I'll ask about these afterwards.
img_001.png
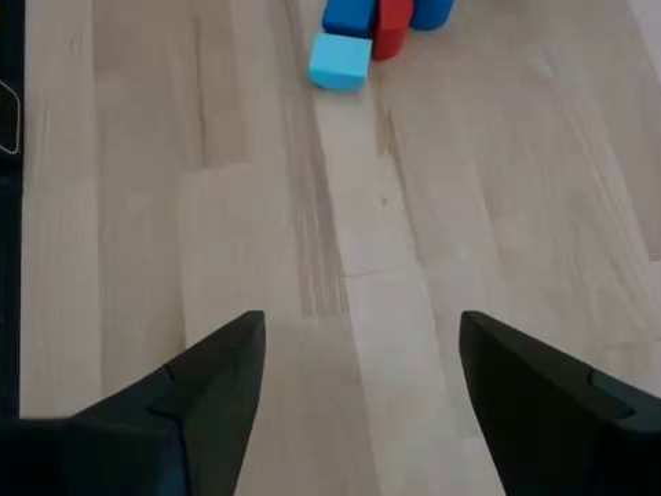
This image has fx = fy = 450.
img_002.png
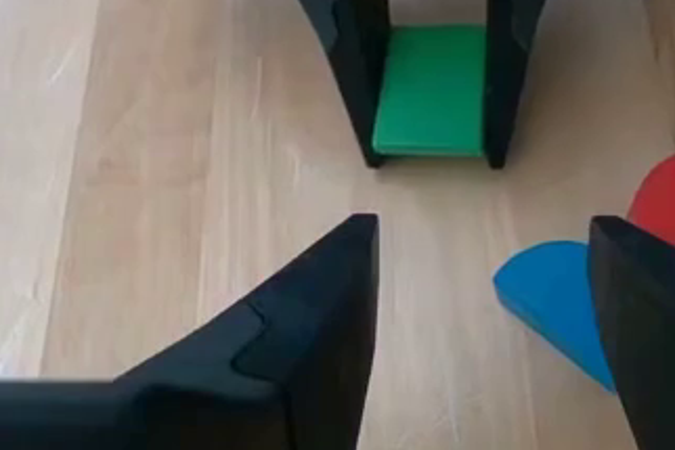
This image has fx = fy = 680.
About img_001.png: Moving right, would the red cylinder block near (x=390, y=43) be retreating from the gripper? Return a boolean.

True

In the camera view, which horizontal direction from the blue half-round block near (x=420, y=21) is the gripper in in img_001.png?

Left

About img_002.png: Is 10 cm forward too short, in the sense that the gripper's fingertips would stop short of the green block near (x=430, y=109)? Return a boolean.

False

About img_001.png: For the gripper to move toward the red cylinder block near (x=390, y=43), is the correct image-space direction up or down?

Up

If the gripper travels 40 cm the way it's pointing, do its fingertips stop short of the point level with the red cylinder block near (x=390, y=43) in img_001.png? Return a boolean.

False

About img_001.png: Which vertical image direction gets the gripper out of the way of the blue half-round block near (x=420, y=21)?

Down

